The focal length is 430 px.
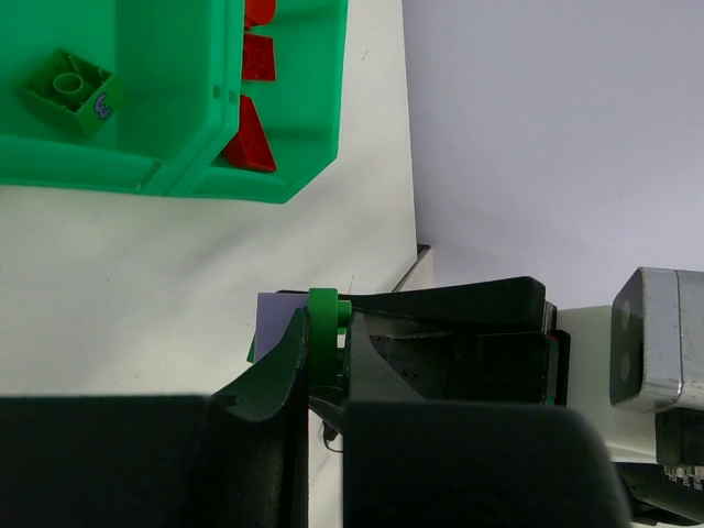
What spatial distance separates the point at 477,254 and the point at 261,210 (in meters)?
0.464

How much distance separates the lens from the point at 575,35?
52.2cm

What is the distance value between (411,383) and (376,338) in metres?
0.031

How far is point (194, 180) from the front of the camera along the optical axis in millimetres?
258

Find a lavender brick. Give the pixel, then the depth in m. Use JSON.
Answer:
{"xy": [275, 317], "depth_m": 0.147}

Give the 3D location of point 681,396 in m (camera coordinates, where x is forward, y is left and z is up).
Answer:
(0.114, -0.089, -0.035)

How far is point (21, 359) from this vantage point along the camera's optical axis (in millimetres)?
229

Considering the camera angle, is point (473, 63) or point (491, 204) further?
point (491, 204)

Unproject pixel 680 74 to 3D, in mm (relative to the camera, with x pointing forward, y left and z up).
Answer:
(495, -383, 224)

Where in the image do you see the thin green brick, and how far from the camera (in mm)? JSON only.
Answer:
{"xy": [322, 312], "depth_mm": 133}

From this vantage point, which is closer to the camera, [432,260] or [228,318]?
[228,318]

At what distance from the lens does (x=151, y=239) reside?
28.9 cm

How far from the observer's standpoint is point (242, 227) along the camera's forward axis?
0.363 meters

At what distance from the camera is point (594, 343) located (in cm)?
16.7

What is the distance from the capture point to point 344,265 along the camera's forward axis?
525 millimetres

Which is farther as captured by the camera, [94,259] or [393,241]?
[393,241]

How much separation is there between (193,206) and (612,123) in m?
0.529

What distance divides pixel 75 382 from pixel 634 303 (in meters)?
0.288

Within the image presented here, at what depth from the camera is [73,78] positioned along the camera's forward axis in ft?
0.688
